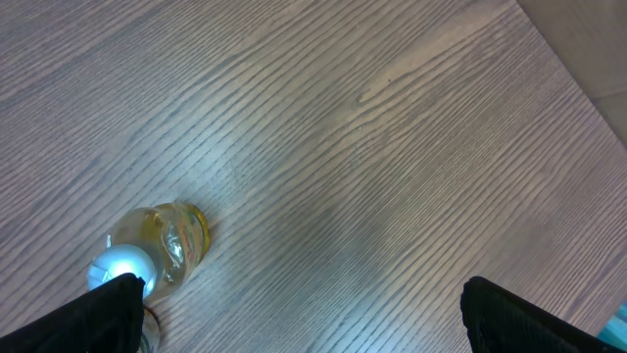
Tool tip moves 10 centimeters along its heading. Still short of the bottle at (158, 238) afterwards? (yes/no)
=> No.
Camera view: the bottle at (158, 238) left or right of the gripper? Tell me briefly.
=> Left, as far as I can tell.
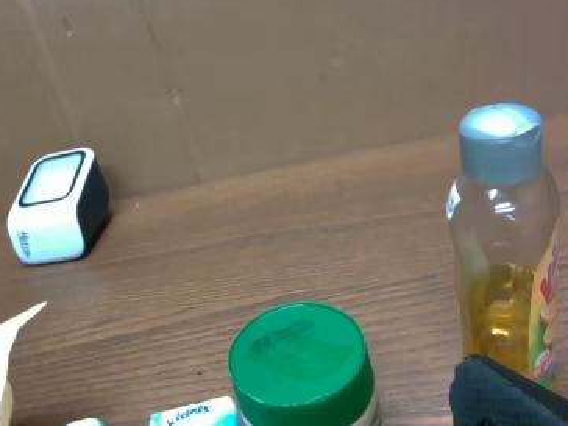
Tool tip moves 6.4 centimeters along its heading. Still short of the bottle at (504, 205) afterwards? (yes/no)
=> Yes.
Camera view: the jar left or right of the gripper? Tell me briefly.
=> Right, as far as I can tell.
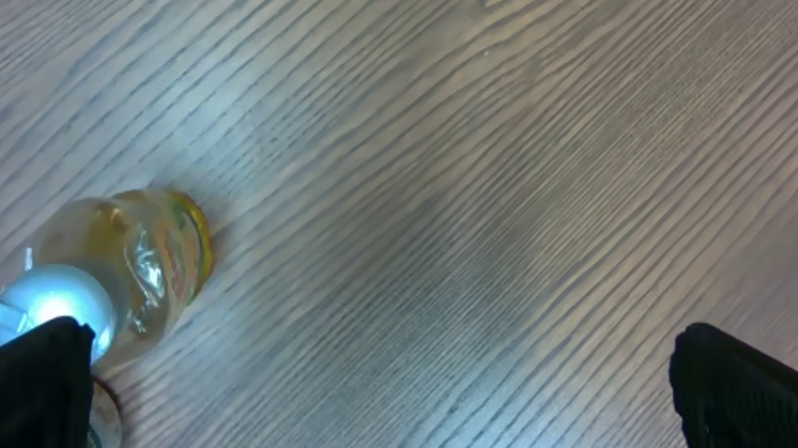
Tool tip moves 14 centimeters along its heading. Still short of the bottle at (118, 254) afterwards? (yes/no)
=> No.
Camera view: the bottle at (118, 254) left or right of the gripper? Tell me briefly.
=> Left, as far as I can tell.
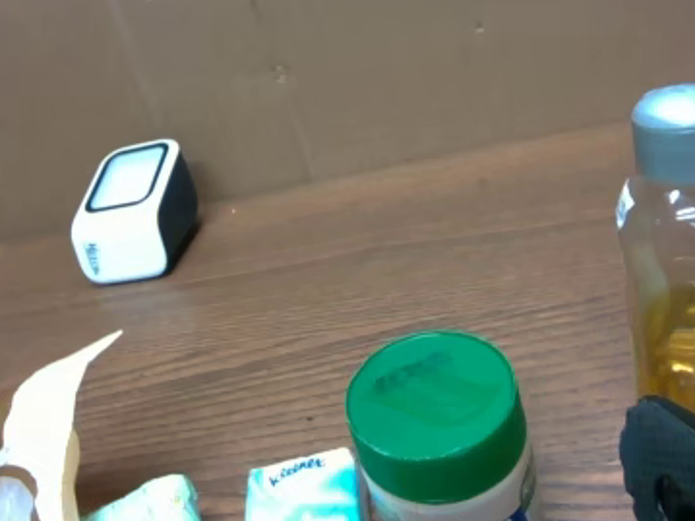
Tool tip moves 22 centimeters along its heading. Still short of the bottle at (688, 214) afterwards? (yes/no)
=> No.
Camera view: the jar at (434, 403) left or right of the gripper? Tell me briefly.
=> Right, as far as I can tell.
